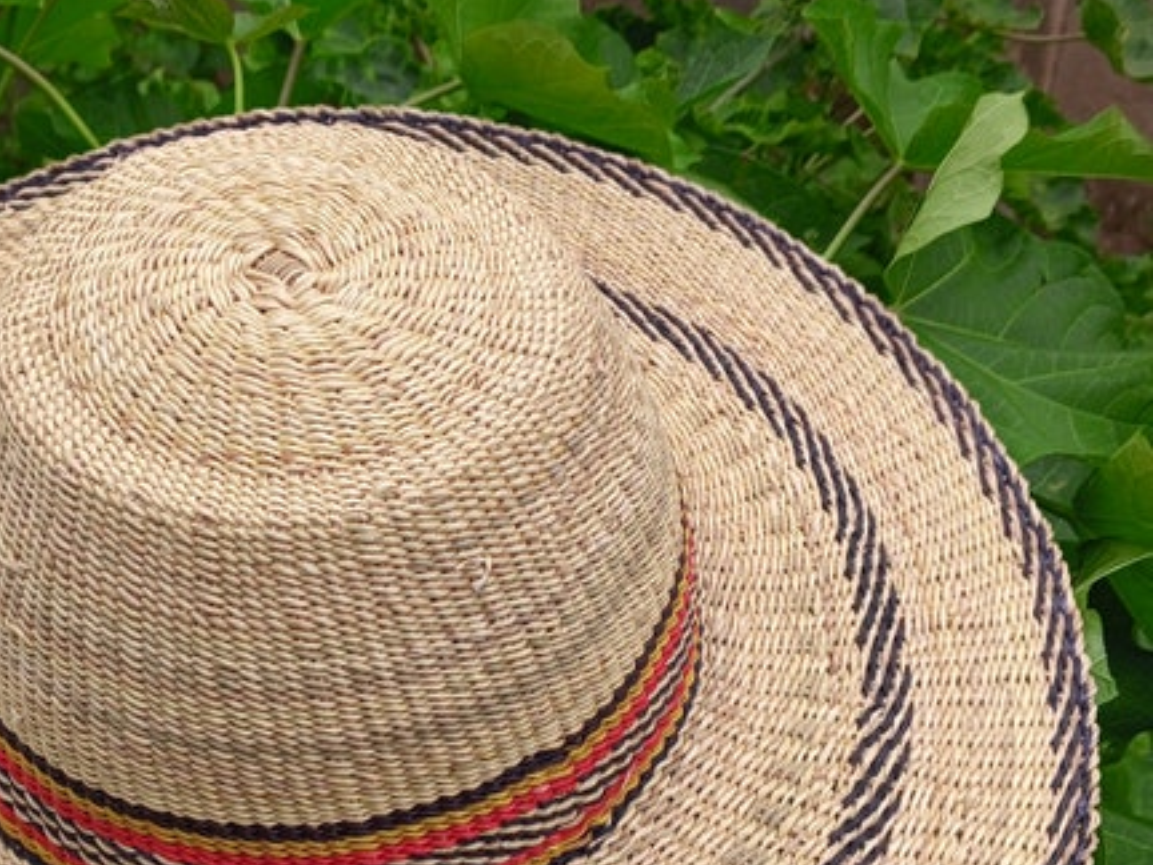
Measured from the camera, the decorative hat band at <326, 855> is seventy centimetres away.
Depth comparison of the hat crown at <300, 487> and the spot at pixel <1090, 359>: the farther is the spot at pixel <1090, 359>.
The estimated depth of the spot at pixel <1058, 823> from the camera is seventy-four centimetres.
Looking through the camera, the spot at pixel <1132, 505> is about eighty-nine centimetres away.
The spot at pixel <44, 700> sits seventy centimetres from the camera.
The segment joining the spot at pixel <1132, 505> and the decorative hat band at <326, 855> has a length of thirty-four centimetres.
